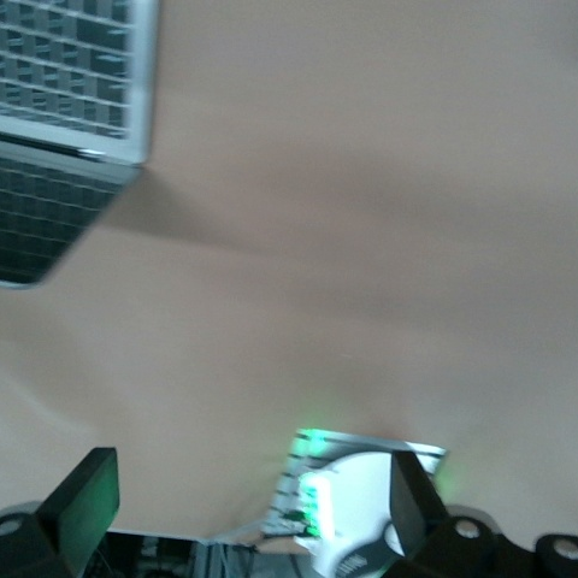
If the gripper were to line up with the laptop, would it shift left or right?
1. right 2. left
Answer:
2
how far forward along the approach axis is the laptop relative to the finger tips
1. 10.5 centimeters 2. 21.4 centimeters
Answer:
2
Tell me whether the laptop is above or below the gripper axis in the wrist view, and how far.
1. down 18.7 centimeters 2. up 18.7 centimeters
Answer:
2
